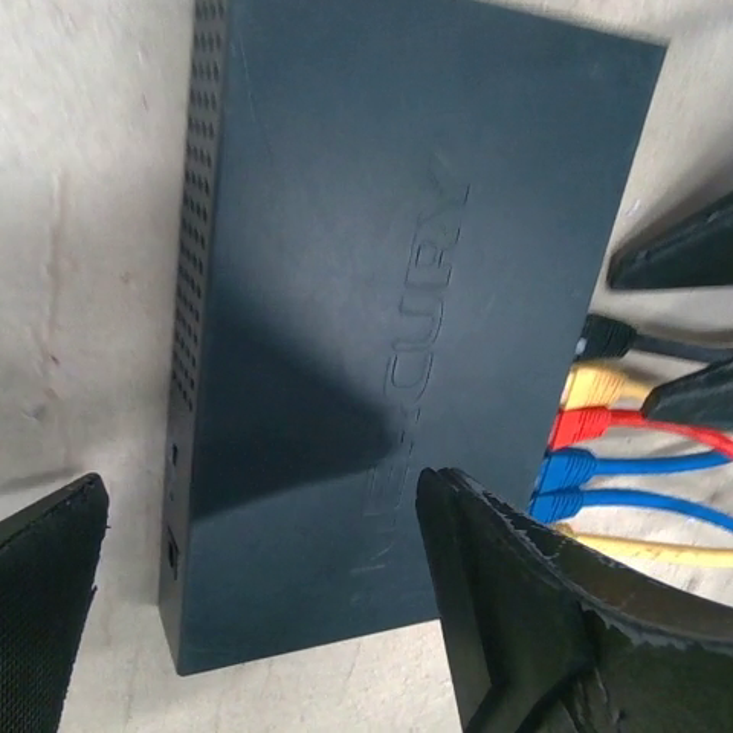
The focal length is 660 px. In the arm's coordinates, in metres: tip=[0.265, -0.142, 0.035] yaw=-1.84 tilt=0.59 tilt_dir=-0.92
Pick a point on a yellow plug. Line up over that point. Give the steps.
Yellow plug: at (597, 385)
Where the gripper would land: (273, 478)
Offset right in the image ≈ 0.103 m
Offset up in the image ≈ 0.003 m
Image right, in the arm's axes = (cos(yaw), sin(yaw)) = (cos(-1.84), sin(-1.84)) = (-0.266, -0.964)
Image up, in the arm's axes = (-sin(yaw), cos(yaw)) = (0.964, -0.266)
Move = offset right × image right + offset up × image up = 0.103 × (-0.266, -0.964) + 0.003 × (0.964, -0.266) = (-0.025, -0.100) m
Target = tip + move = (0.265, -0.142) + (-0.025, -0.100) = (0.240, -0.242) m
Distance to move = √((-0.025)² + (-0.100)²) = 0.103 m
Lined up to begin with (within 0.02 m)? 0.103 ≥ 0.02, so no
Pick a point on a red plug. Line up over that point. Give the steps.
Red plug: at (581, 426)
Where the gripper would land: (273, 478)
Offset right in the image ≈ 0.101 m
Offset up in the image ≈ -0.009 m (as if seen from straight overhead; perspective puts the point's pixel above the landing spot)
Image right, in the arm's axes = (cos(yaw), sin(yaw)) = (cos(-1.84), sin(-1.84)) = (-0.266, -0.964)
Image up, in the arm's axes = (-sin(yaw), cos(yaw)) = (0.964, -0.266)
Move = offset right × image right + offset up × image up = 0.101 × (-0.266, -0.964) + (-0.009) × (0.964, -0.266) = (-0.036, -0.095) m
Target = tip + move = (0.265, -0.142) + (-0.036, -0.095) = (0.229, -0.237) m
Distance to move = √((-0.036)² + (-0.095)²) = 0.102 m
Lined up to begin with (within 0.02 m)? 0.102 ≥ 0.02, so no
